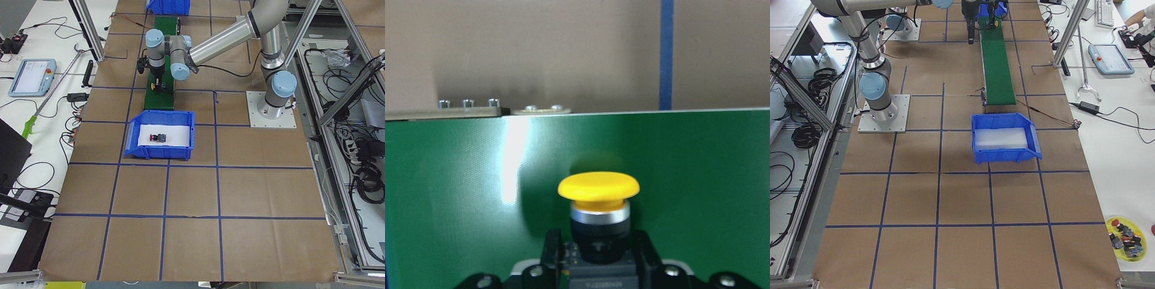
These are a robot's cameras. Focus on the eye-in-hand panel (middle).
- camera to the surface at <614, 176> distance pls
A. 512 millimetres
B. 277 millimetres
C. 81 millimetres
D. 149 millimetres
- D
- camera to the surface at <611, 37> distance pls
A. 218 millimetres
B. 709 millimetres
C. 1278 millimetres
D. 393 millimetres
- A
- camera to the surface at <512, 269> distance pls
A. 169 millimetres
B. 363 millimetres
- A
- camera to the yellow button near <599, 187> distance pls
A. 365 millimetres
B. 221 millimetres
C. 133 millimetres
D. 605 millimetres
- C
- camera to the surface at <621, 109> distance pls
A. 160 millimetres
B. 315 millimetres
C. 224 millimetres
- C
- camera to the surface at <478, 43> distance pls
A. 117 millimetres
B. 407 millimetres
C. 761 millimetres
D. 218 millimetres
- D
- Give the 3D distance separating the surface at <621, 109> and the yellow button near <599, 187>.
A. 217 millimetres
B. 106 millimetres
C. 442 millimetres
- B
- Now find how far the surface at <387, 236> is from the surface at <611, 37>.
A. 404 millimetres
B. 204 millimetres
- B
